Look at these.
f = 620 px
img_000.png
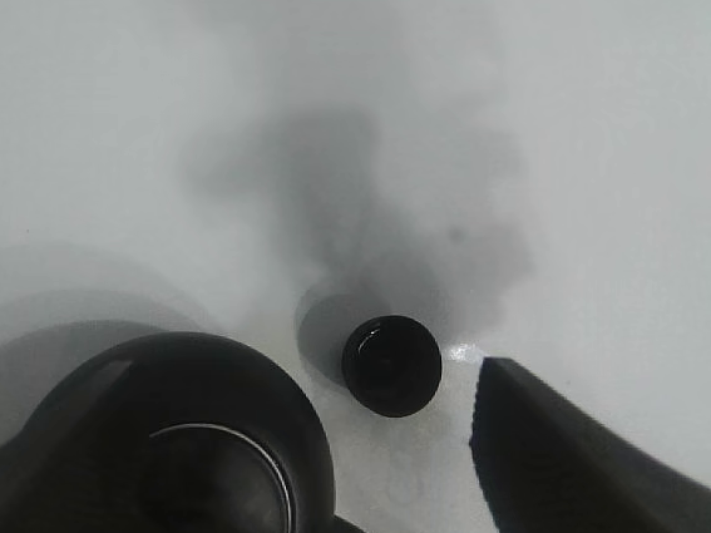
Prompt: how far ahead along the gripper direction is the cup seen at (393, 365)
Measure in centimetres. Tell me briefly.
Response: The cup seen at (393, 365) is 19.9 cm ahead.

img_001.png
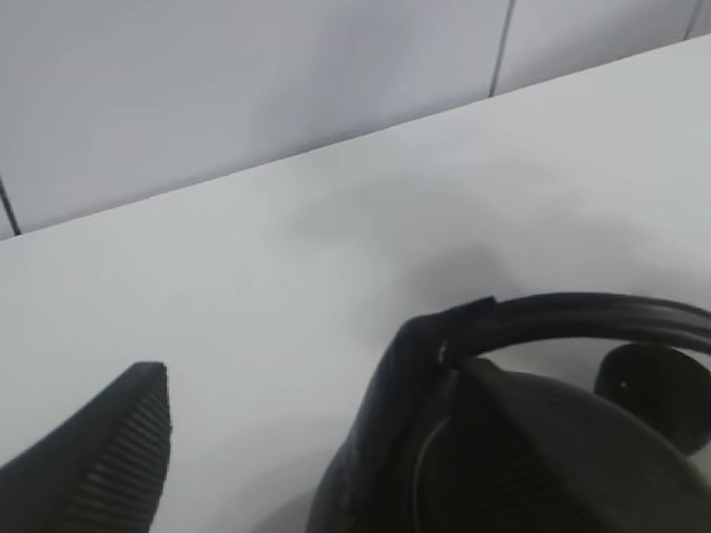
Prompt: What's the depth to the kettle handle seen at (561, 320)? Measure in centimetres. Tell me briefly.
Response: Roughly 13.0 cm from the viewpoint.

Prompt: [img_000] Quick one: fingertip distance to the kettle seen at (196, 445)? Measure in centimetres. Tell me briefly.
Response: The kettle seen at (196, 445) is 13.8 cm away.

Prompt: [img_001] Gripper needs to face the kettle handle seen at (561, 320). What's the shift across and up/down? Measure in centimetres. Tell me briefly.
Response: You'd go 5.3 cm to the right and 1.1 cm up.

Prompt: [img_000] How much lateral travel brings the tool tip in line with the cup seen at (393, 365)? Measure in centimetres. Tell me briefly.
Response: Roughly 5.1 cm to the right for the cup seen at (393, 365).

